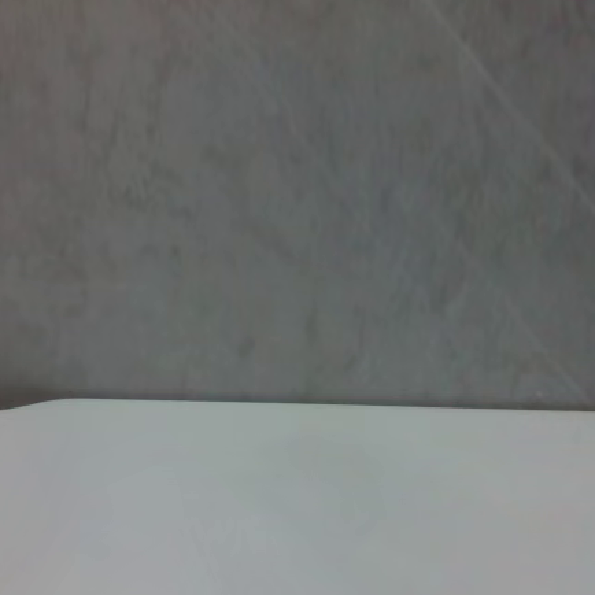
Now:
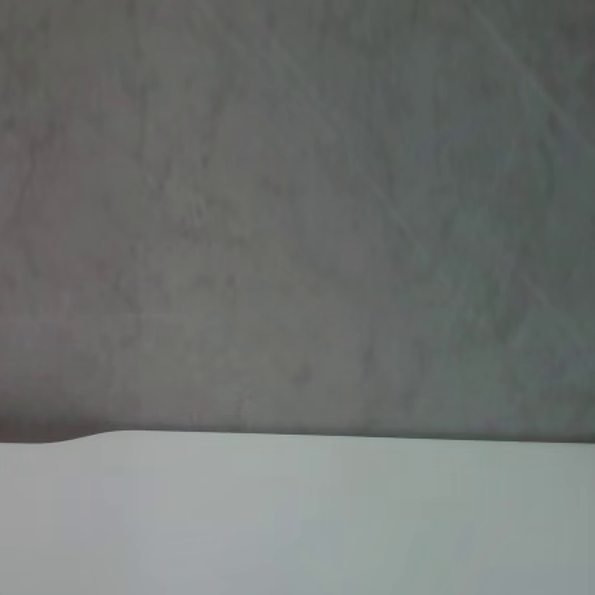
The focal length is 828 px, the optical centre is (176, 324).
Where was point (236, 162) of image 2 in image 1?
[180, 132]
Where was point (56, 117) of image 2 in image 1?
[0, 83]
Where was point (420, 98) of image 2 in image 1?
[361, 70]
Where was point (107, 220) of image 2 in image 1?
[52, 188]
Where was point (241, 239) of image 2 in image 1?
[186, 209]
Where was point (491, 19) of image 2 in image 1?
out of view
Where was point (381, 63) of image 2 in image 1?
[323, 35]
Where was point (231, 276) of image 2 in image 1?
[175, 246]
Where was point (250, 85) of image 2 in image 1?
[194, 55]
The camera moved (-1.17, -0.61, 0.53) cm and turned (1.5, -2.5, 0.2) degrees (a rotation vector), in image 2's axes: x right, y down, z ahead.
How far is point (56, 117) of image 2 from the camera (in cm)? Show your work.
Same point in image 1: (0, 83)
Lens distortion: small
With the camera's turn undone = (0, 83) rotated by (-1.5, 2.5, -0.2) degrees = (38, 109)
Disparity in x = 38 - 56 = -18 px
Pixels from centre = 38 - 176 = -138 px
Depth = (focal length * move right - pixels from centre * move ahead) / disparity = (828 * (-1.17) - (-138) * 0.53) / (-18) = (-968.76 - (-73.14)) / (-18) = -895.62 / (-18) = 49.8 cm
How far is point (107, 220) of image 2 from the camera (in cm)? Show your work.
Same point in image 1: (52, 188)
Lens distortion: small
With the camera's turn undone = (52, 188) rotated by (-1.5, 2.5, -0.2) degrees = (89, 211)
Disparity in x = 89 - 107 = -18 px
Pixels from centre = 89 - 176 = -87 px
Depth = (focal length * move right - pixels from centre * move ahead) / disparity = (828 * (-1.17) - (-87) * 0.53) / (-18) = (-968.76 - (-46.11)) / (-18) = -922.65 / (-18) = 51.3 cm
